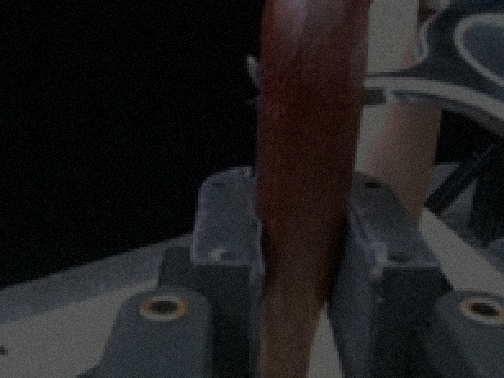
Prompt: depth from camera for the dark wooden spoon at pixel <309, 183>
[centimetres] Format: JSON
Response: {"result_cm": 8.1}

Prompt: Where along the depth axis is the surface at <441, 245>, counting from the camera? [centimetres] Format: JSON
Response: {"result_cm": 64.3}

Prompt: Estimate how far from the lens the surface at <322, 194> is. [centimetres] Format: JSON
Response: {"result_cm": 8.2}

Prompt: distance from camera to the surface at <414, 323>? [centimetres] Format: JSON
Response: {"result_cm": 7.5}

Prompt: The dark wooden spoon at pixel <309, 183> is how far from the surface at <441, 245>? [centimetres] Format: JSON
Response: {"result_cm": 59.8}

